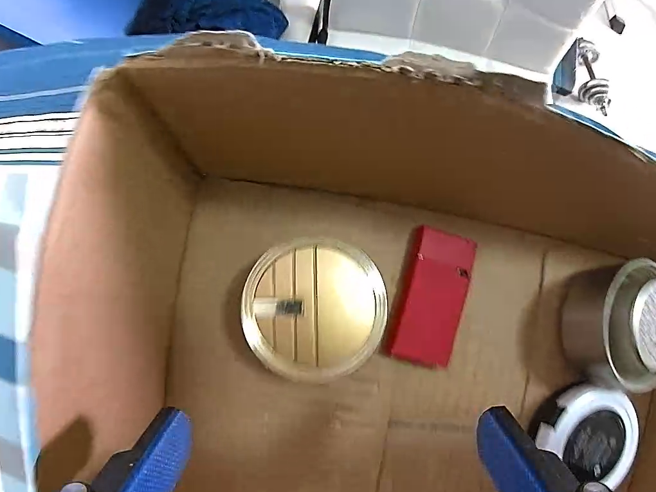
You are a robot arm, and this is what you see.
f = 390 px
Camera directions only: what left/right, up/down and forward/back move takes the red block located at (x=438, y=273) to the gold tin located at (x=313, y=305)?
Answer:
2.4 inches to the left, 0.6 inches down, 1.0 inches back
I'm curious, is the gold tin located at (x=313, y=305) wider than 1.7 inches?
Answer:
yes
